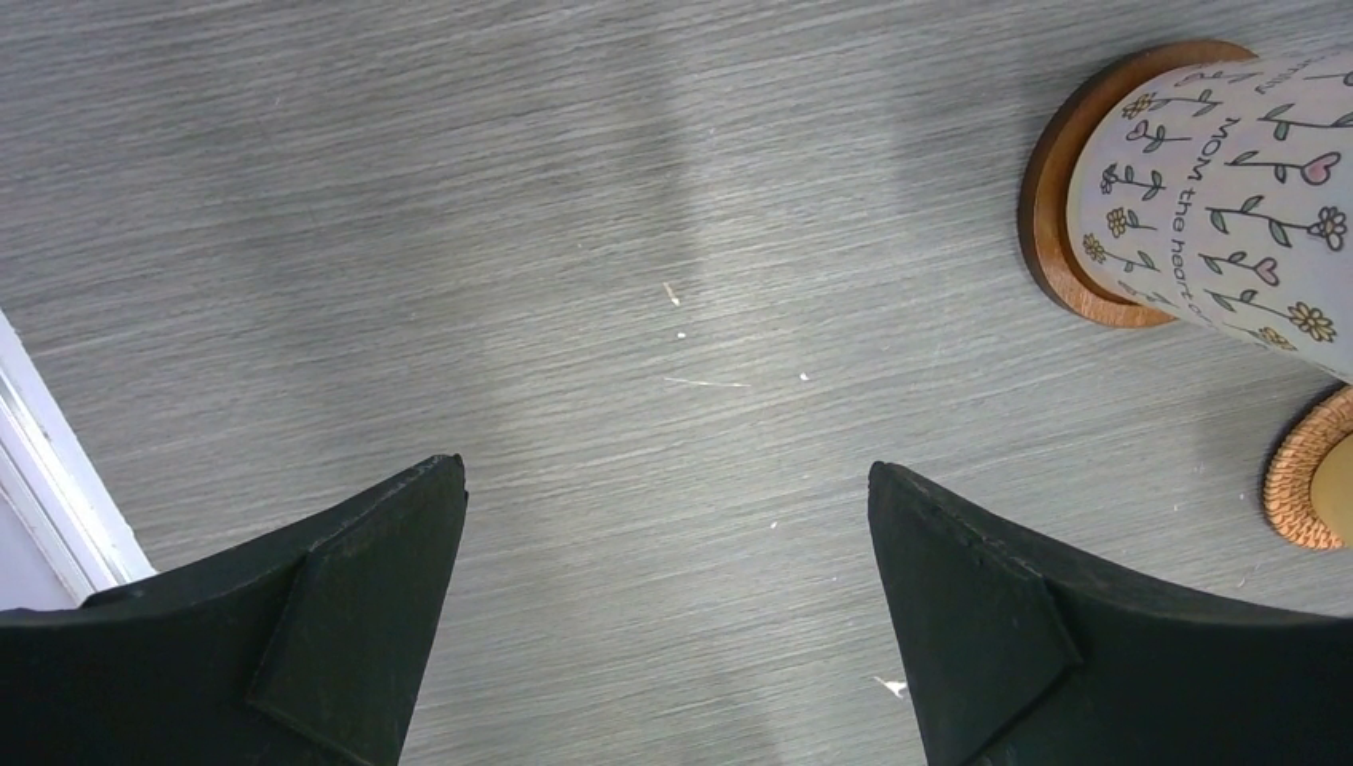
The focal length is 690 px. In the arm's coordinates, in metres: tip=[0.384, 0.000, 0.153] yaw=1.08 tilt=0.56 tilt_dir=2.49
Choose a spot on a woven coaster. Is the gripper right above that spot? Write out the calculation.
Woven coaster: at (1326, 426)
Spot straight below the gripper: (636, 323)
Offset right in the image: about 0.325 m
Offset up in the image: about -0.056 m
Image right, in the arm's axes = (cos(yaw), sin(yaw)) = (cos(1.08), sin(1.08)) = (0.471, 0.882)
Image up, in the arm's axes = (-sin(yaw), cos(yaw)) = (-0.882, 0.471)
Move = offset right * image right + offset up * image up = 0.325 * (0.471, 0.882) + (-0.056) * (-0.882, 0.471) = (0.202, 0.260) m
Goal = tip + move = (0.384, 0.000) + (0.202, 0.260) = (0.586, 0.260) m
Distance to move = sqrt(0.202^2 + 0.260^2) = 0.329 m
Lined up (within 0.02 m)? 0.329 >= 0.02, so no
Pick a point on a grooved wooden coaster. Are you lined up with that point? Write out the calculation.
Grooved wooden coaster: at (1072, 291)
Spot straight below the gripper: (636, 323)
Offset right in the image: about 0.178 m
Offset up in the image: about 0.012 m
Image right, in the arm's axes = (cos(yaw), sin(yaw)) = (cos(1.08), sin(1.08)) = (0.471, 0.882)
Image up, in the arm's axes = (-sin(yaw), cos(yaw)) = (-0.882, 0.471)
Move = offset right * image right + offset up * image up = 0.178 * (0.471, 0.882) + 0.012 * (-0.882, 0.471) = (0.073, 0.163) m
Goal = tip + move = (0.384, 0.000) + (0.073, 0.163) = (0.457, 0.163) m
Distance to move = sqrt(0.073^2 + 0.163^2) = 0.179 m
Lined up (within 0.02 m)? 0.179 >= 0.02, so no
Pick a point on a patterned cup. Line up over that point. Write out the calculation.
Patterned cup: at (1210, 203)
Spot straight below the gripper: (636, 323)
Offset right in the image: about 0.164 m
Offset up in the image: about 0.052 m
Image right, in the arm's axes = (cos(yaw), sin(yaw)) = (cos(1.08), sin(1.08)) = (0.471, 0.882)
Image up, in the arm's axes = (-sin(yaw), cos(yaw)) = (-0.882, 0.471)
Move = offset right * image right + offset up * image up = 0.164 * (0.471, 0.882) + 0.052 * (-0.882, 0.471) = (0.031, 0.169) m
Goal = tip + move = (0.384, 0.000) + (0.031, 0.169) = (0.415, 0.169) m
Distance to move = sqrt(0.031^2 + 0.169^2) = 0.172 m
Lined up before moving (within 0.02 m)? 0.172 >= 0.02, so no
